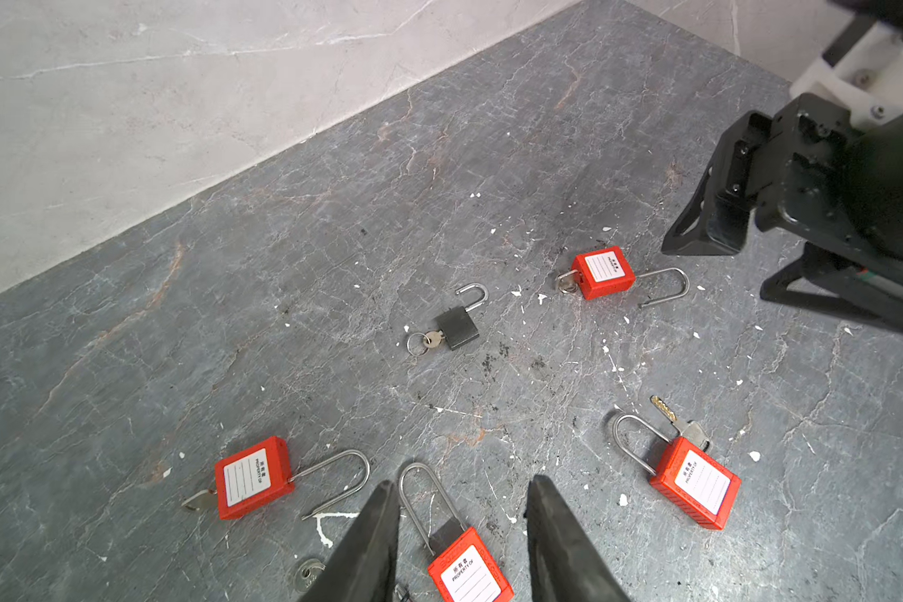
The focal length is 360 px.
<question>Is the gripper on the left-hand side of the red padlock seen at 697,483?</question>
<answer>yes</answer>
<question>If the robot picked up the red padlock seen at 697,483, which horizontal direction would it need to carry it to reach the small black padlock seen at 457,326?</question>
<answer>left</answer>
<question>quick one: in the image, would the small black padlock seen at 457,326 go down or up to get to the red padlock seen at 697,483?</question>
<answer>down</answer>
